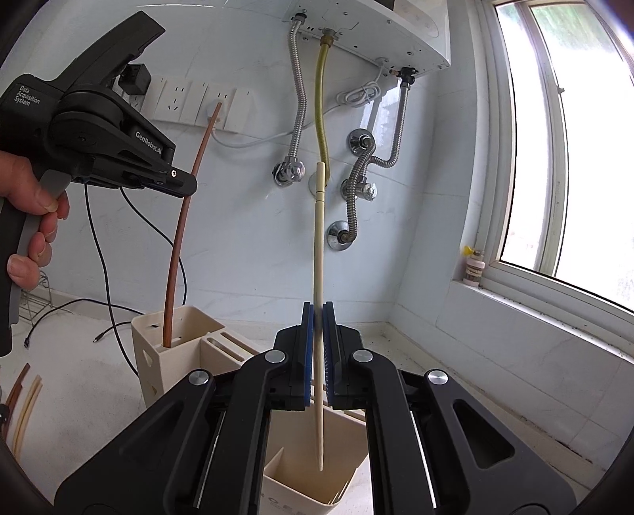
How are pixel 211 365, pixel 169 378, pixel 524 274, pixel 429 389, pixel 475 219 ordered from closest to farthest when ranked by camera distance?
pixel 429 389 < pixel 169 378 < pixel 211 365 < pixel 524 274 < pixel 475 219

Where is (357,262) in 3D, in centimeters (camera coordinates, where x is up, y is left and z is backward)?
(-2.3, -9.6, -55.5)

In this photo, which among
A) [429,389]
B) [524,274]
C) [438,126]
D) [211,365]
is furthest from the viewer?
[438,126]

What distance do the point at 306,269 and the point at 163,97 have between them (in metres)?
0.453

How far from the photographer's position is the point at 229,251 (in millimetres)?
441

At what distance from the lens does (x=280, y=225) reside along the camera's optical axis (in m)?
0.467

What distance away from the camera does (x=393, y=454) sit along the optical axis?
3.9cm

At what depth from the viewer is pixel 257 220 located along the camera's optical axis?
1.467 ft

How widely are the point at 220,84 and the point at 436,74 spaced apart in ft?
1.985

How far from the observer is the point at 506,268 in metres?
0.415

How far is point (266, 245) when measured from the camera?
0.466m

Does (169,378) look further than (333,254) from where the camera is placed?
No

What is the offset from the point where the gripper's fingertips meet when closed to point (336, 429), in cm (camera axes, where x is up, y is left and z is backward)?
(-8.2, -1.3, -0.2)

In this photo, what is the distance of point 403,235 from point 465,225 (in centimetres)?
16.6

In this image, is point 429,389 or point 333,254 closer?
point 429,389

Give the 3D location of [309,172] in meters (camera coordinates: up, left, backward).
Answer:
(0.154, 0.012, -0.460)

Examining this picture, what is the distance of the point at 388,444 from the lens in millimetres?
42

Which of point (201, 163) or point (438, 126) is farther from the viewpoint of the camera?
point (438, 126)

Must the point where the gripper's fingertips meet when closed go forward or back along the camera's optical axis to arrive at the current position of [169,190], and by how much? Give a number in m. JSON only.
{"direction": "forward", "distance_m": 0.043}

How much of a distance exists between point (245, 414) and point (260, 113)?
462 mm

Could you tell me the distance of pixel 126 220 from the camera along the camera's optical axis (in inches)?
13.72

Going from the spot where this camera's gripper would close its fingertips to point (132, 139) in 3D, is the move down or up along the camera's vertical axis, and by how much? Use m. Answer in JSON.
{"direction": "up", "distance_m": 0.093}

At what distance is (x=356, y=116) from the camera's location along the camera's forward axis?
46.5 cm

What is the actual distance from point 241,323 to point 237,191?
0.876 ft

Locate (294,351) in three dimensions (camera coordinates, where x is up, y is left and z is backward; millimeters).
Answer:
(-37, 8, -85)

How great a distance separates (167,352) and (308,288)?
0.389 m

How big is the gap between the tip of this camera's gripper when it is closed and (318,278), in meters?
0.022
